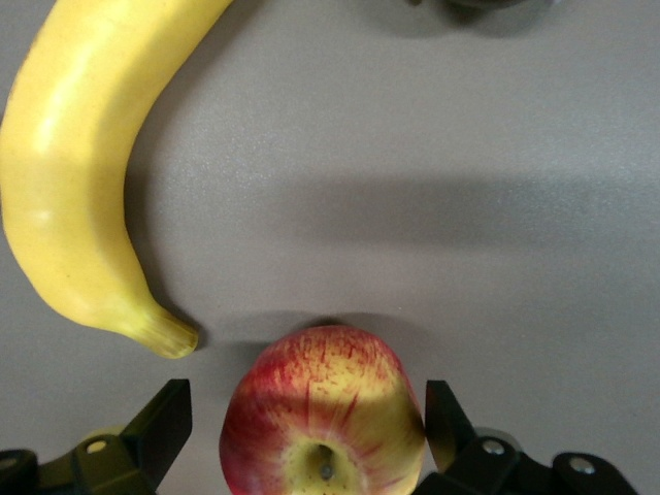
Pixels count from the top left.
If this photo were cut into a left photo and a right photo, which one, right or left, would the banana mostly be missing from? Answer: right
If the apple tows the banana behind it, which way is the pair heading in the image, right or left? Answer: right
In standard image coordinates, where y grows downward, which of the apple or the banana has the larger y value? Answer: the apple
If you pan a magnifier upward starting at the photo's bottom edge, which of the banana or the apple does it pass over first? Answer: the apple
